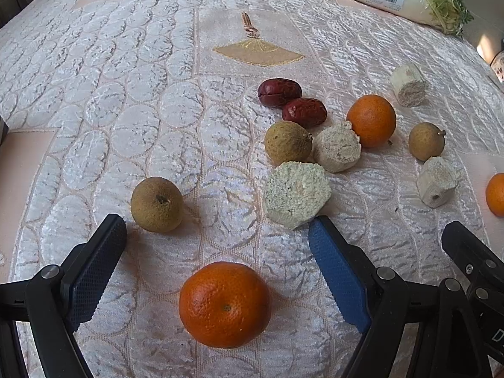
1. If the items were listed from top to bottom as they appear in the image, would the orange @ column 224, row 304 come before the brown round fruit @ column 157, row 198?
No
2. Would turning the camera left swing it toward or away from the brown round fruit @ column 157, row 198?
Toward
